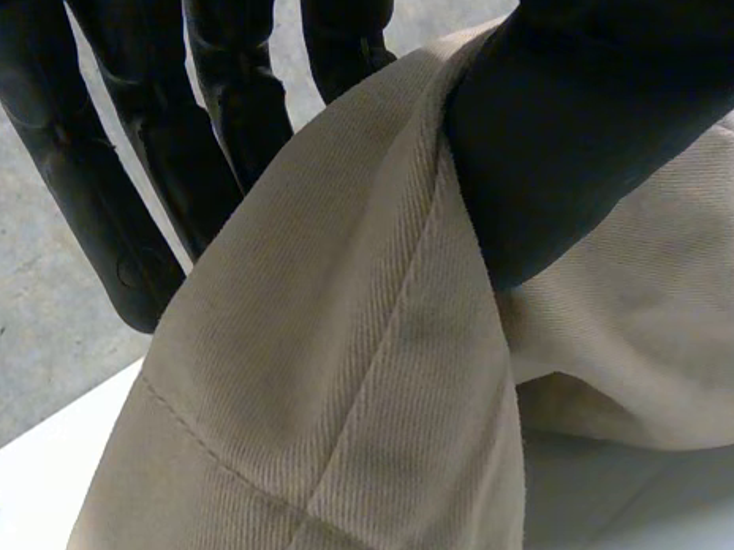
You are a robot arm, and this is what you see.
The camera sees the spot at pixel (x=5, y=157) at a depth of fifty-eight centimetres.
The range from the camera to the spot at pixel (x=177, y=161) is thirteen centimetres.
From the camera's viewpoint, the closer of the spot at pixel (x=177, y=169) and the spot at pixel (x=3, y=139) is the spot at pixel (x=177, y=169).
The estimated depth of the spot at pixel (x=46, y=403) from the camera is sixty-one centimetres.
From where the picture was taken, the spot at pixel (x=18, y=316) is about fifty-nine centimetres away.
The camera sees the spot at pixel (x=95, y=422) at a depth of fifty-two centimetres.
